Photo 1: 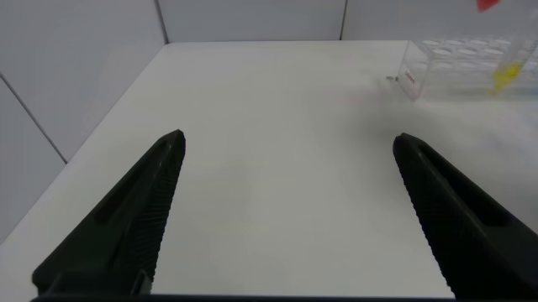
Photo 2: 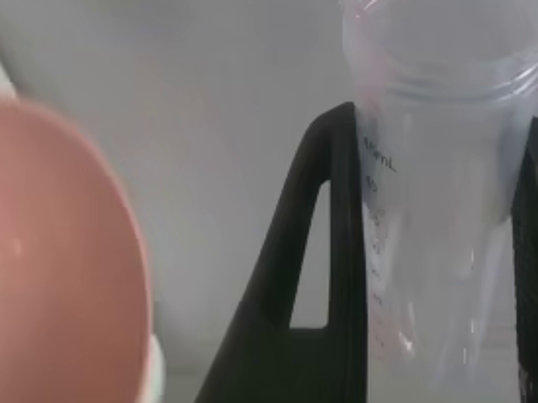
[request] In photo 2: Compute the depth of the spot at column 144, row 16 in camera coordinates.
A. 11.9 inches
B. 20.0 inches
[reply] A
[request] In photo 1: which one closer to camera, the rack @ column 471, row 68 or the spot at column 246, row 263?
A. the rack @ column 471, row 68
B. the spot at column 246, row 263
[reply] B
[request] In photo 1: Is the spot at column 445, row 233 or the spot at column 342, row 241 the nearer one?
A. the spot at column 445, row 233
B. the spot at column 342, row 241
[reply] A
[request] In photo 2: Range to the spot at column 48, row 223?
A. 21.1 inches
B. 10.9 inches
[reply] B
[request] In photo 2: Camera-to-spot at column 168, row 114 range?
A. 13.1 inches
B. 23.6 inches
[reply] A
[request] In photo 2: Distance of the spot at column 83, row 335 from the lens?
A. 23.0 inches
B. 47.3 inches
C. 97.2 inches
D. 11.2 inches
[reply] D
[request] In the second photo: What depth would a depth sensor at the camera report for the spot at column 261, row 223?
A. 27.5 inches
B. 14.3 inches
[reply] B
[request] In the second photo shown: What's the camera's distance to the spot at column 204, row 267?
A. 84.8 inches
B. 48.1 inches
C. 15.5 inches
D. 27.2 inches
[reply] C
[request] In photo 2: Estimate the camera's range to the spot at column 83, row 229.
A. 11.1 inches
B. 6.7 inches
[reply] A
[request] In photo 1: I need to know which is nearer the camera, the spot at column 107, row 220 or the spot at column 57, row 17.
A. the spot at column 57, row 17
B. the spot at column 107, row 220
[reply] B
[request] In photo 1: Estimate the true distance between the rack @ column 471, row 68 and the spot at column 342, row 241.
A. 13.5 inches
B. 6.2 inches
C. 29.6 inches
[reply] A
